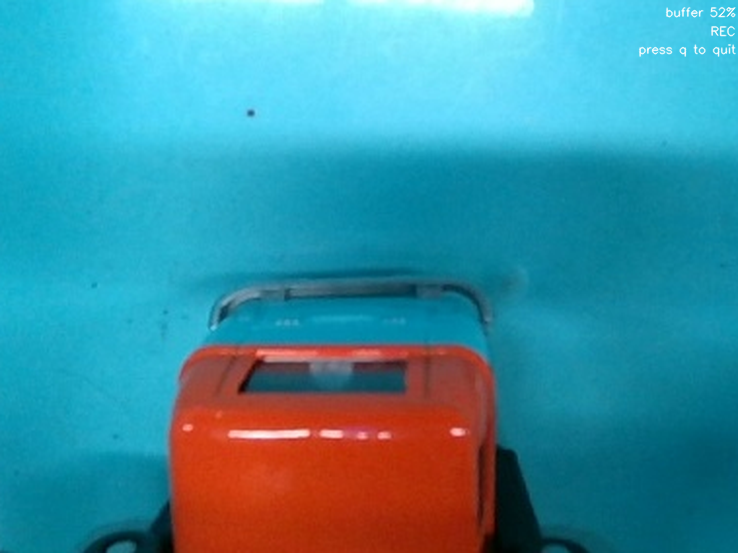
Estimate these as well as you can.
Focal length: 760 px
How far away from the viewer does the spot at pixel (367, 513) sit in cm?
10.7 centimeters

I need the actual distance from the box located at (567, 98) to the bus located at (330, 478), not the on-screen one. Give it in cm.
8.4 centimeters

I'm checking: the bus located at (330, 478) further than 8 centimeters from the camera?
yes

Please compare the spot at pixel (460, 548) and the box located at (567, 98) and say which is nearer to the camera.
the spot at pixel (460, 548)

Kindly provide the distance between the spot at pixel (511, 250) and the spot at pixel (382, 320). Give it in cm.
3.5 centimeters

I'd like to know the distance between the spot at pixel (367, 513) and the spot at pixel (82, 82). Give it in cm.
10.0 centimeters

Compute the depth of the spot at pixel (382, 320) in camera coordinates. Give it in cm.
13.0 centimeters

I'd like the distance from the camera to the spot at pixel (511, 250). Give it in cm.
15.0 centimeters

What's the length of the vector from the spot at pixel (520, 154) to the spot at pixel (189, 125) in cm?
6.5 centimeters

